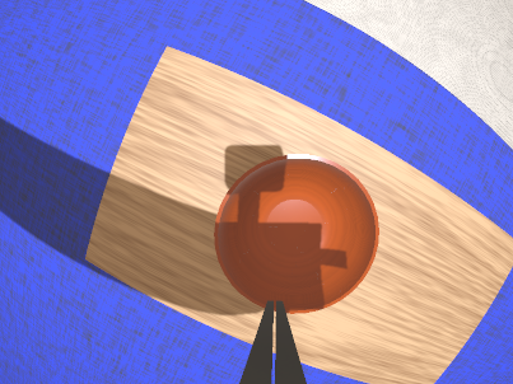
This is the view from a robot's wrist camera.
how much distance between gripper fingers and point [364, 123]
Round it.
19 cm
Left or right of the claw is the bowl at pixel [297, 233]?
right
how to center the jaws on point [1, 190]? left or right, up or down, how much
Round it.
left by 34 cm; up by 5 cm
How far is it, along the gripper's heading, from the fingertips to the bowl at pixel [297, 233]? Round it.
14 cm
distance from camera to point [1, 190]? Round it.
27 cm
